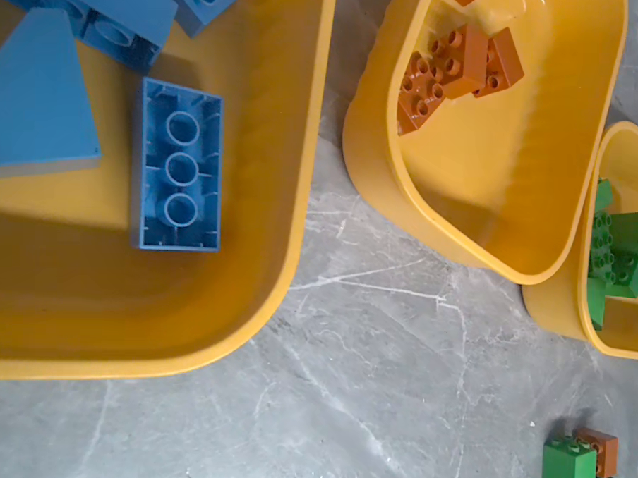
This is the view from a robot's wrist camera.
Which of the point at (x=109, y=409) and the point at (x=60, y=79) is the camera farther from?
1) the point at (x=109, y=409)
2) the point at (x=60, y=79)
1
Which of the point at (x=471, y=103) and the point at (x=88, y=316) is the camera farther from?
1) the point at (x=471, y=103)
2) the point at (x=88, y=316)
1
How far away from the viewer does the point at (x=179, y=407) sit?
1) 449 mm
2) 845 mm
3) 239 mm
3
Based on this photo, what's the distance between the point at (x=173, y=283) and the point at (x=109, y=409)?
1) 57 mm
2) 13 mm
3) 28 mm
1
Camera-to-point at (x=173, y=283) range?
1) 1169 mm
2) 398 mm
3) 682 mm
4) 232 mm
4
